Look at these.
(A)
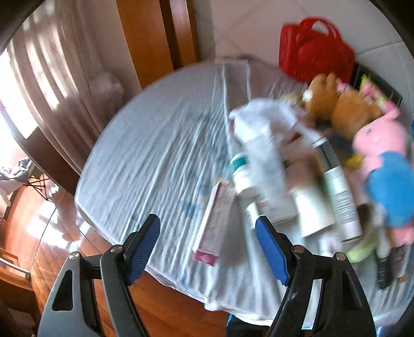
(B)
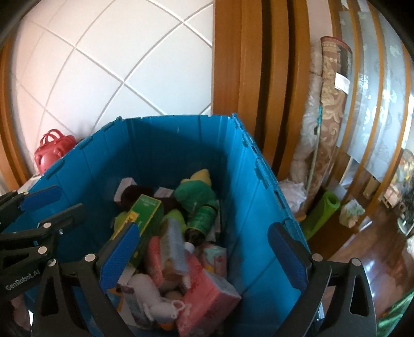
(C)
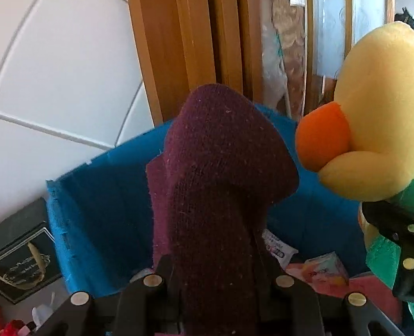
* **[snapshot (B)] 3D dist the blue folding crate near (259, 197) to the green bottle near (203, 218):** 0.21 m.
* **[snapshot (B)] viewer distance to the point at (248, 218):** 0.25 m.
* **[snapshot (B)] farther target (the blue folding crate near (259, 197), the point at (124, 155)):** The point at (124, 155).
